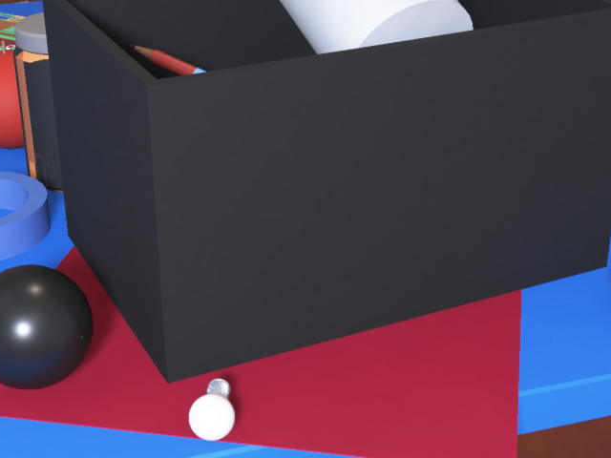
**Question:** depth check: the spot at pixel (x=572, y=97) vs the spot at pixel (x=224, y=135), which is farther
Reply in plain English.
**Answer:** The spot at pixel (x=572, y=97), by depth.

**Question:** how far away is the spot at pixel (x=17, y=368) from the bulb at (x=213, y=412)
No need to be exact. Reply in plain English.
**Answer:** It's about 0.11 m.

**Question:** what depth is the bulb at (x=213, y=412) at
No need to be exact. Reply in plain English.
**Answer:** 0.56 m or so.

**Question:** farther from camera: the spot at pixel (x=248, y=44) than the spot at pixel (x=365, y=309)?
**Answer:** Yes.

**Question:** how far between the spot at pixel (x=411, y=234) and the spot at pixel (x=572, y=97)
No need to be exact. Reply in plain English.
**Answer:** About 0.12 m.

